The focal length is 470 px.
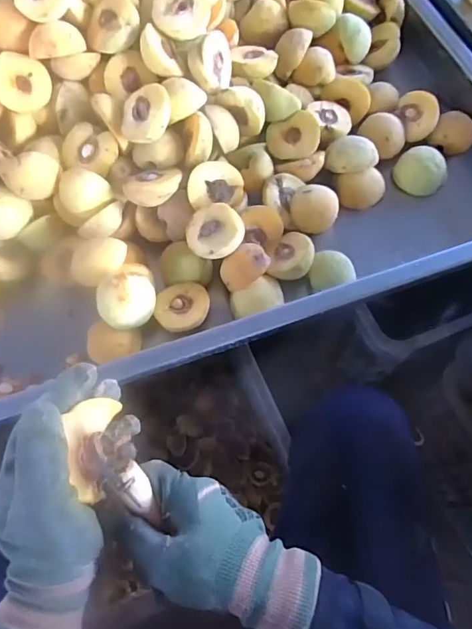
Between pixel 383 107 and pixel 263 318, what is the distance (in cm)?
36.3

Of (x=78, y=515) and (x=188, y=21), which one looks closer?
(x=78, y=515)

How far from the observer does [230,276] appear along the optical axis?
0.501m

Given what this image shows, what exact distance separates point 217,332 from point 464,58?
496 millimetres

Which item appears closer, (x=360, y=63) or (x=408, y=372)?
(x=360, y=63)

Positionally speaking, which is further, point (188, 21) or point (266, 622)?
point (188, 21)

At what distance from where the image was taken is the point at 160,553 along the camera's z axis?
0.953 feet

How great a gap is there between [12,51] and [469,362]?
2.127 feet

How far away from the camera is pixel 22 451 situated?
284mm

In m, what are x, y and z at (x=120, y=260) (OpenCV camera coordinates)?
(-0.122, -0.057, 0.486)

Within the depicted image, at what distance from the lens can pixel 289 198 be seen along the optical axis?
544mm

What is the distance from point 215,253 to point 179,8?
0.891 ft

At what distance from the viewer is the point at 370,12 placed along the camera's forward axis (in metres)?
0.655

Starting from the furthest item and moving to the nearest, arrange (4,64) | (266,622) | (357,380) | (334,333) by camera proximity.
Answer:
(357,380) > (334,333) > (4,64) > (266,622)

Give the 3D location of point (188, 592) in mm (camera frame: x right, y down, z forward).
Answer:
(-30, 171, 288)

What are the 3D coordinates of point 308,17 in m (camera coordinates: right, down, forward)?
(0.092, -0.380, 0.601)

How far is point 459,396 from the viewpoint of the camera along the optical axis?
0.641 metres

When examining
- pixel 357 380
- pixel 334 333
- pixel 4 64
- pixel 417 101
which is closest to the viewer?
pixel 4 64

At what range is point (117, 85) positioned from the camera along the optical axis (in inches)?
20.41

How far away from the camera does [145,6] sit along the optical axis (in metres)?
0.535

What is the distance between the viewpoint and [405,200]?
59.3cm

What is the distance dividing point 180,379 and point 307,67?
1.611 feet

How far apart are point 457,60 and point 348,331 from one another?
38.5 cm
